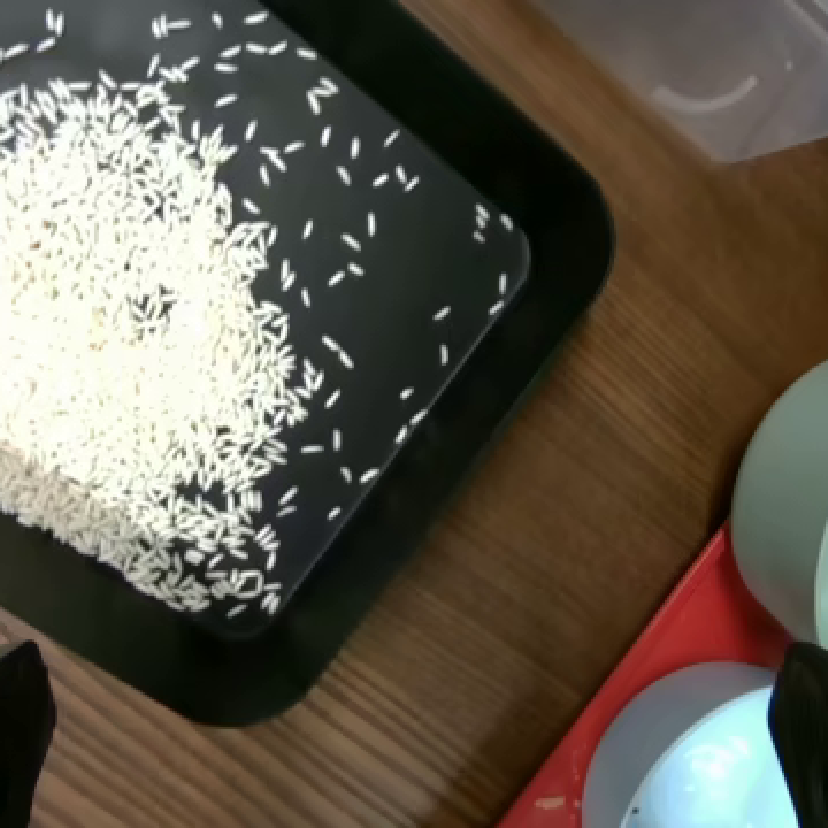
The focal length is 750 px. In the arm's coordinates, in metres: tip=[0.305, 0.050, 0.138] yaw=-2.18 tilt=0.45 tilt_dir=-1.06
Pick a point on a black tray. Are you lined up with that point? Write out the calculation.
Black tray: at (228, 679)
Going straight down, the gripper lands at: (318, 494)
Error right in the image ≈ -0.028 m
Error up in the image ≈ -0.052 m
Image right, in the arm's axes = (cos(yaw), sin(yaw)) = (cos(-2.18), sin(-2.18)) = (-0.572, -0.820)
Image up, in the arm's axes = (-sin(yaw), cos(yaw)) = (0.820, -0.572)
Move = error right × image right + error up × image up = -0.028 × (-0.572, -0.820) + (-0.052) × (0.820, -0.572) = (-0.027, 0.053) m
Goal = tip + move = (0.305, 0.050) + (-0.027, 0.053) = (0.278, 0.103) m
Length of the move = √((-0.027)² + 0.053²) = 0.059 m
Lined up (within 0.02 m)? 0.059 ≥ 0.02, so no
